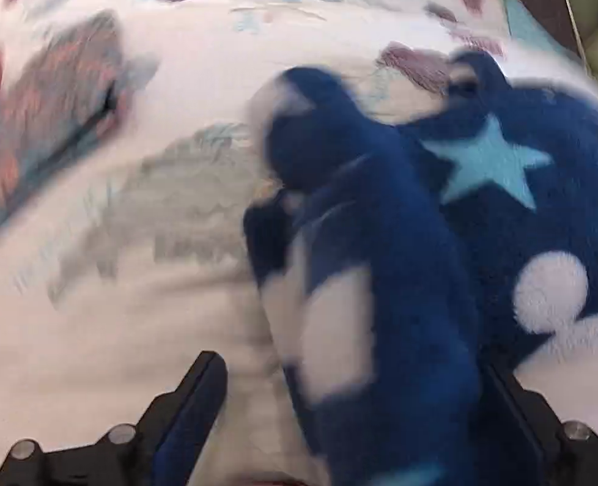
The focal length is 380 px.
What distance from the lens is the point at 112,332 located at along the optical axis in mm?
121

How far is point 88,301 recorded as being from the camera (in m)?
0.130

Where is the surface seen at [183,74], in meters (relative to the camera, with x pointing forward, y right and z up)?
(0.245, -0.085, 0.120)

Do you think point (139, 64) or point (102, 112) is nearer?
point (102, 112)

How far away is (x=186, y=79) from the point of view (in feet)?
0.786

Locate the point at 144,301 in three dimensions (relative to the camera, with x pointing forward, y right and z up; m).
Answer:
(0.128, -0.056, -0.020)

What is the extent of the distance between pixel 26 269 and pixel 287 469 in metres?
0.148

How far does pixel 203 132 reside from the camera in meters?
0.192

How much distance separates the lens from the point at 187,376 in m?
0.092

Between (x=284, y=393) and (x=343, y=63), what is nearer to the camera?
(x=284, y=393)

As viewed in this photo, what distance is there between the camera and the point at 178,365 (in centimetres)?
11.2

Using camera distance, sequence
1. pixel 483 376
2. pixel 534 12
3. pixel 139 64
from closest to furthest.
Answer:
pixel 483 376
pixel 139 64
pixel 534 12

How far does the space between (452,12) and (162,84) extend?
29.20 inches

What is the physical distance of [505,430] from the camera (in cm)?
6.6

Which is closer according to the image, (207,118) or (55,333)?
(55,333)

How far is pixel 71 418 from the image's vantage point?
0.332 feet

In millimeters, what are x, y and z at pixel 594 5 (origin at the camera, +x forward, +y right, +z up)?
(860, 1033, 916)

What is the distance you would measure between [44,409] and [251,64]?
262 millimetres

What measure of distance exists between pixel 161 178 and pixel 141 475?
13.6 centimetres

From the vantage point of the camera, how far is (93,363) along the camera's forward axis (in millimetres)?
113

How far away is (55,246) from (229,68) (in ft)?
0.589

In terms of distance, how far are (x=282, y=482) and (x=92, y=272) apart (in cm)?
10.7

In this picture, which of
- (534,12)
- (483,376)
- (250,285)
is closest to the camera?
(483,376)
